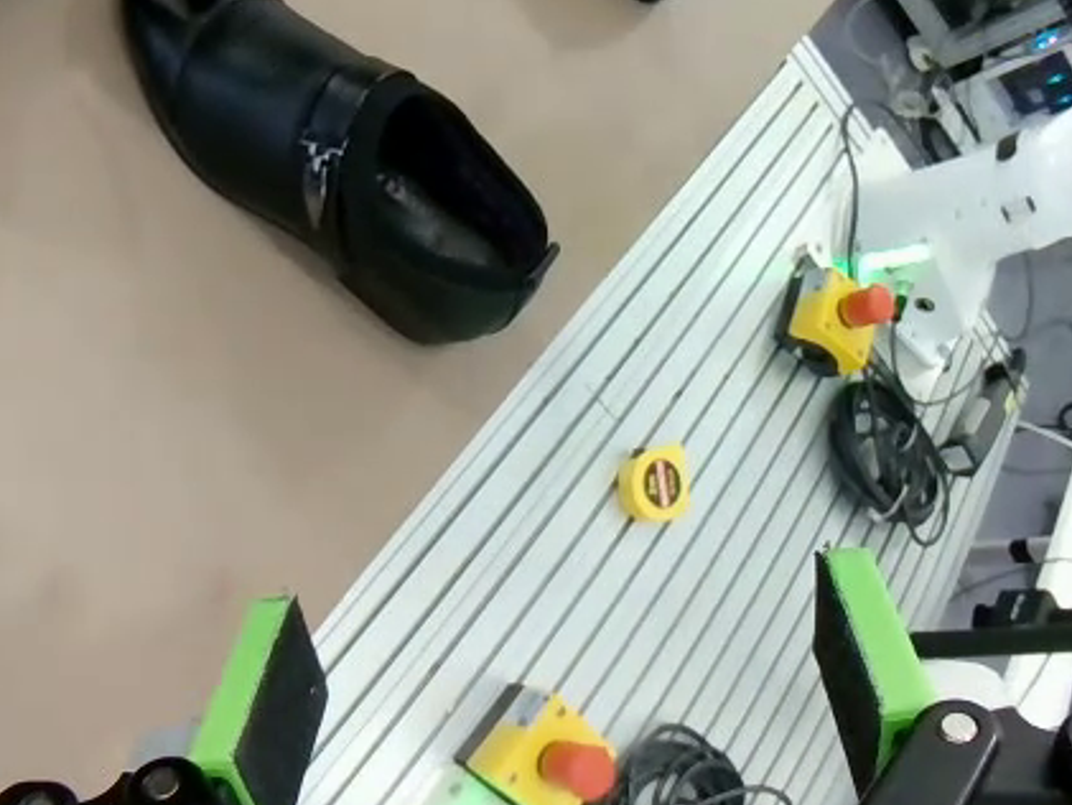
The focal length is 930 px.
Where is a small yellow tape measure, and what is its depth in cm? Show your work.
Pixel: (653, 485)
Endpoints: (653, 449), (653, 520)
Span in the image = 520 - 449 = 71 px
Physical span ~ 5.6 cm
Depth = focal length * physical span / span in the image = 930 * 5.6 / 71 = 73.4 cm
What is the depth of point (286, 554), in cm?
43.5
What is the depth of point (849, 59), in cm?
236.9
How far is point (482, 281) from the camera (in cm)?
43.8
